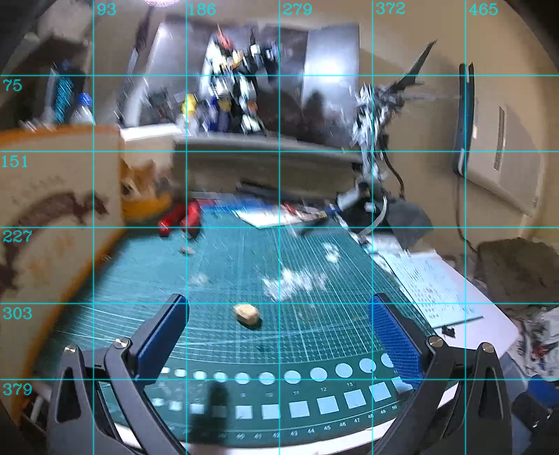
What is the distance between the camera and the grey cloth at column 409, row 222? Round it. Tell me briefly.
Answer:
Its depth is about 34 centimetres.
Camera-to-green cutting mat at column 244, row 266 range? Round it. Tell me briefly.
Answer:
Approximately 24 centimetres.
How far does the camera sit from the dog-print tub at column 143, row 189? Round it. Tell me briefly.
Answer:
Roughly 29 centimetres from the viewpoint.
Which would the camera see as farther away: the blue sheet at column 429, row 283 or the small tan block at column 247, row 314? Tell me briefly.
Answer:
That's the blue sheet.
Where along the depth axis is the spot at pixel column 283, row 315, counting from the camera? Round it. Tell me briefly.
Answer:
It's 17 centimetres away.
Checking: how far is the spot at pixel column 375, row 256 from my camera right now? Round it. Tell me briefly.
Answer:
The depth is 30 centimetres.
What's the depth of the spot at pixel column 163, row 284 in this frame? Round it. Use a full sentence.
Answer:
The camera is 18 centimetres from the spot at pixel column 163, row 284.
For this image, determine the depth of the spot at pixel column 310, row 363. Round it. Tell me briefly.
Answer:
Maybe 13 centimetres.
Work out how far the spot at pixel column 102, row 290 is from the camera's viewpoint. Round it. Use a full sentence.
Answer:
The camera is 15 centimetres from the spot at pixel column 102, row 290.
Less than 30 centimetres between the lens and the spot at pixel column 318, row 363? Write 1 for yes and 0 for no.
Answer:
1
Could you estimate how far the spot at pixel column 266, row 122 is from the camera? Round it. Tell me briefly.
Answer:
Looks like 51 centimetres.
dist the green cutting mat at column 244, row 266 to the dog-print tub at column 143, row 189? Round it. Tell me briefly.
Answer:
About 21 centimetres apart.
